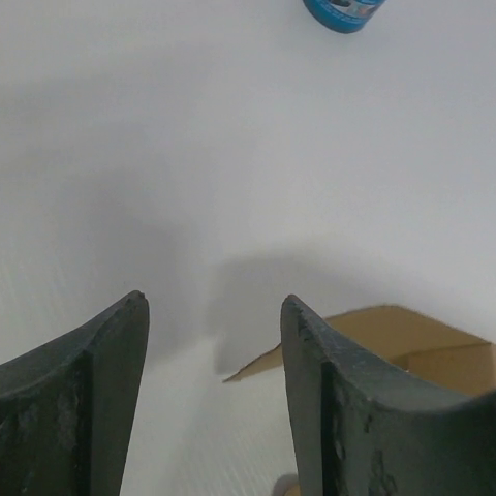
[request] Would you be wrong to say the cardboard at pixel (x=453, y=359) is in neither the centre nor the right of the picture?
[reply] yes
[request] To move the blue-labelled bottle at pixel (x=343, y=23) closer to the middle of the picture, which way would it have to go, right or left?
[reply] left
